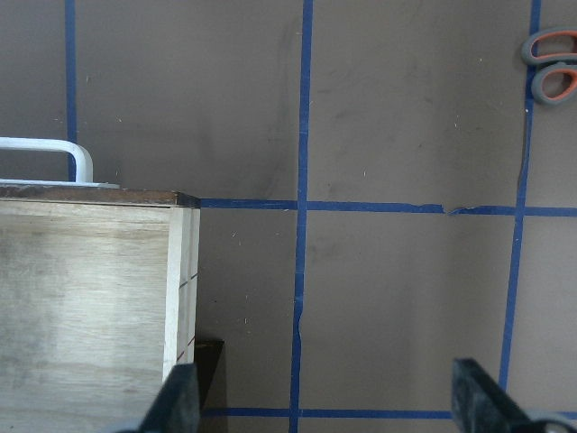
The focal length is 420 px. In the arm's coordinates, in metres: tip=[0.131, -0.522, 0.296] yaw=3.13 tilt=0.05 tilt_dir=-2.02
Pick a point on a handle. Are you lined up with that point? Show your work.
Handle: pixel (9, 143)
Where the gripper would land: (297, 256)
Error right in the image ~ -0.211 m
Error up in the image ~ 0.108 m
Image right, in the arm's axes = (cos(yaw), sin(yaw)) = (cos(3.13), sin(3.13)) = (-1.000, 0.012)
Image up, in the arm's axes = (-sin(yaw), cos(yaw)) = (-0.012, -1.000)
Move = error right * image right + error up * image up = -0.211 * (-1.000, 0.012) + 0.108 * (-0.012, -1.000) = (0.210, -0.111) m
New position = tip + move = (0.131, -0.522) + (0.210, -0.111) = (0.341, -0.633) m
Distance to move = sqrt(0.210**2 + (-0.111)**2) = 0.238 m
Lined up (within 0.02 m)? 0.238 >= 0.02, so no
